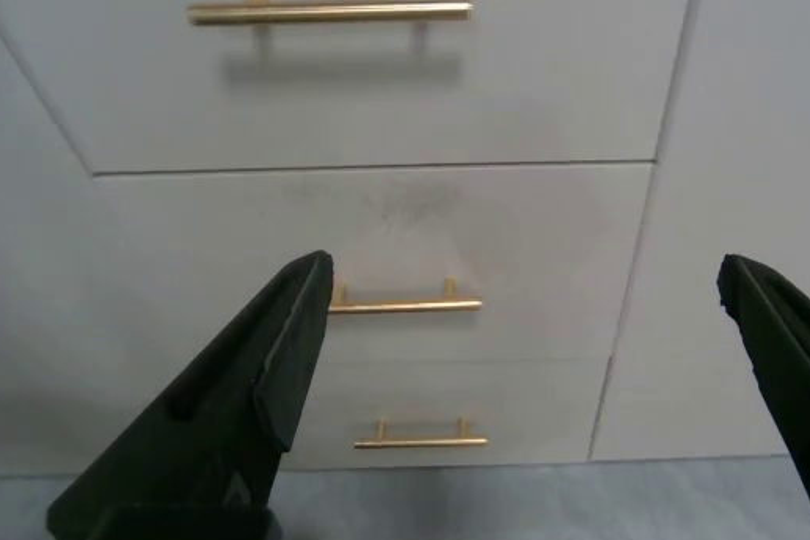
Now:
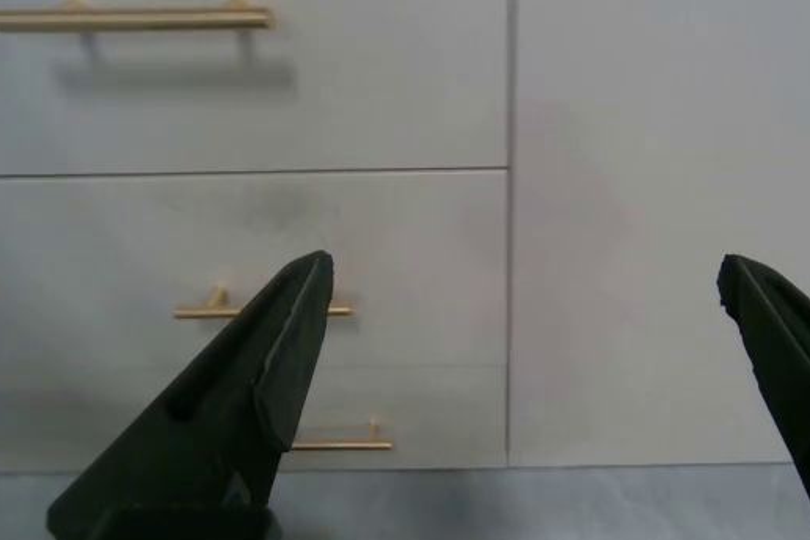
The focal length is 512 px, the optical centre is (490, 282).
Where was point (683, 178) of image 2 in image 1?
out of view
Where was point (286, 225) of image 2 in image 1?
[421, 220]
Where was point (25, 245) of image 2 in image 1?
[150, 244]
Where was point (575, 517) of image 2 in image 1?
[649, 511]
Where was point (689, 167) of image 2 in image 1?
out of view
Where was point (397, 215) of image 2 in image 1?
[535, 210]
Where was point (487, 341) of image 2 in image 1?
[595, 335]
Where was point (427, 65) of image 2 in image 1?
[600, 58]
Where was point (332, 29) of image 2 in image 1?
[512, 21]
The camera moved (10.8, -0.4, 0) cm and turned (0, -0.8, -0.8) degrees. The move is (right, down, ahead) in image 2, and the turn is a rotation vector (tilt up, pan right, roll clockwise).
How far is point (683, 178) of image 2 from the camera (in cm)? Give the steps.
Match in image 1: out of view, so can't triangulate
Depth ≈ 35.0 cm
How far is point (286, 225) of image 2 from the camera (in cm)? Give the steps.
Match in image 1: (421, 220)
Lens distortion: small
With the camera's turn undone = (421, 220) rotated by (0, 0.8, 0.8) degrees = (429, 219)
Disparity in x = 429 − 286 = 143 px
Pixels from centre = 429 − 490 = -61 px
Depth = (focal length × move right − pixels from centre × move ahead) ÷ disparity = (512 × 10.8 − (-61) × 0) ÷ 143 = (5529.6 − 0) ÷ 143 = 5529.6 ÷ 143 = 38.7 cm
